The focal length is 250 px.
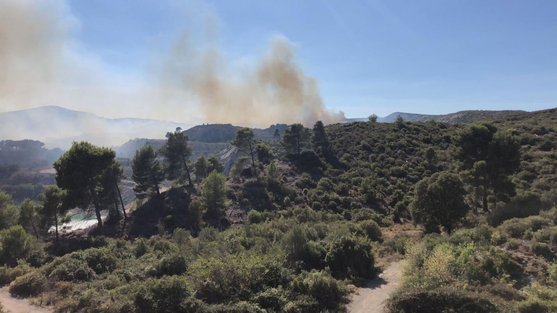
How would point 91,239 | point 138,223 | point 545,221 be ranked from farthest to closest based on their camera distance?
point 138,223 → point 91,239 → point 545,221

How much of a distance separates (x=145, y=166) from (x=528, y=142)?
6239 cm

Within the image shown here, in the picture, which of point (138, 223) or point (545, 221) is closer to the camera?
point (545, 221)

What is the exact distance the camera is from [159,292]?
422 inches

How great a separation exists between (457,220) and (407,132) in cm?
4736

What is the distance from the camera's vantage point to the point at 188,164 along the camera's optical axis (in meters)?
45.5

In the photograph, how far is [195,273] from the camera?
12547mm

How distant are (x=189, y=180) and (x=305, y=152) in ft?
84.1

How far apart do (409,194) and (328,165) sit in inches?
682

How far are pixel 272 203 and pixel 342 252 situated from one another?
21.7 m

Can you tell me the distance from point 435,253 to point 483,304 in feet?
12.0

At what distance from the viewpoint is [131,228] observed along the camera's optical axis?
3062 centimetres

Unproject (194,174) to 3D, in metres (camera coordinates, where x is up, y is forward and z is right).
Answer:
(-3.90, 52.44, -17.91)

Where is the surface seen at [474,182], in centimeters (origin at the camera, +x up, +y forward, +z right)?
(-251, 2356, 1874)

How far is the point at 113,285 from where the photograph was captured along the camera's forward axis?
1355cm

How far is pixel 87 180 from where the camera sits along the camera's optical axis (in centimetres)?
2831

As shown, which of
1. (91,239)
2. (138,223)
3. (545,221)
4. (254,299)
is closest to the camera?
(254,299)

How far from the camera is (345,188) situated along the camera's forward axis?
136 feet

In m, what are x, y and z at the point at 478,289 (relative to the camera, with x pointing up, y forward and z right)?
(-5.55, 10.30, 8.35)

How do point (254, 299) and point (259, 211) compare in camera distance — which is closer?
point (254, 299)

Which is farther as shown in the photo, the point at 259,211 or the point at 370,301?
the point at 259,211

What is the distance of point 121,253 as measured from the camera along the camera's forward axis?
19500 millimetres

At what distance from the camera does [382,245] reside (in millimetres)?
20922
